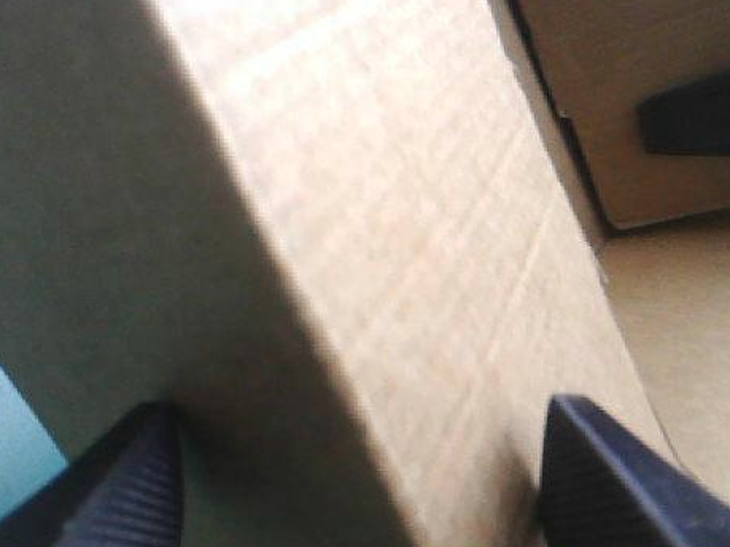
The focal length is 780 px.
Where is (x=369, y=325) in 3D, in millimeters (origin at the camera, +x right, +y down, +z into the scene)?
(1, 7, 101)

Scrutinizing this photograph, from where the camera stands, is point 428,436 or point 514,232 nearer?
point 428,436

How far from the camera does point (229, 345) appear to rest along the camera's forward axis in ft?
0.33

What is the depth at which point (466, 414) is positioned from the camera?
11.7 cm

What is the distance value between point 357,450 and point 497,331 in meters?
0.04

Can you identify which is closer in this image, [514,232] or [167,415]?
[167,415]

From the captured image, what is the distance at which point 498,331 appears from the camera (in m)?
0.14

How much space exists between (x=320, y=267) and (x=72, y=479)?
38mm

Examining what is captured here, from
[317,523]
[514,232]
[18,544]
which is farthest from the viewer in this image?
[514,232]

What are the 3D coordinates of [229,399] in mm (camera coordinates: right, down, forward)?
(-18, 17, 108)

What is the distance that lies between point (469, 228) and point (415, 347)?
3.4 centimetres

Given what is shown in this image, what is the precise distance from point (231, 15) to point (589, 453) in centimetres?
7.0

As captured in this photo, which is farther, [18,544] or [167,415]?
[167,415]

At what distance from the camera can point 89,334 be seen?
122 millimetres

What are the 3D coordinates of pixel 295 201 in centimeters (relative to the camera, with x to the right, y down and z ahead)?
(-0.8, -0.9, 9.5)

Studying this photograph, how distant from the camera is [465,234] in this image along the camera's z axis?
134 millimetres

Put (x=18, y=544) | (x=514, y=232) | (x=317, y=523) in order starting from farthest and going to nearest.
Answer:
(x=514, y=232), (x=317, y=523), (x=18, y=544)

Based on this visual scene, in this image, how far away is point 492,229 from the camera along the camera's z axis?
0.14 m

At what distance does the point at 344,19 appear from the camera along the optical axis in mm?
117

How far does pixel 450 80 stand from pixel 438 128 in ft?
0.05

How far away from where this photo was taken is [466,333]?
124 millimetres

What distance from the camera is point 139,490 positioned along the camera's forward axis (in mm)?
99

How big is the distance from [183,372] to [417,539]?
0.04 metres
